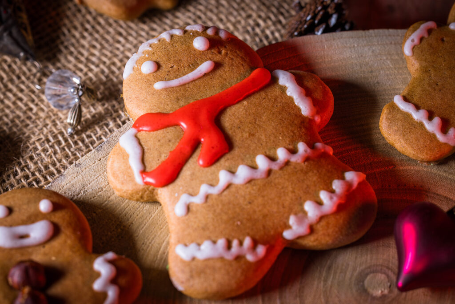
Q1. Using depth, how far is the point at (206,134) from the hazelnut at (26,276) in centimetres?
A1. My estimate is 8.9 centimetres.

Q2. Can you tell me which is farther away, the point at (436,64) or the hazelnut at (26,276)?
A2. The farther one is the point at (436,64).

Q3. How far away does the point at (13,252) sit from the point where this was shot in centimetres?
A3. I'd estimate 20.6 centimetres.

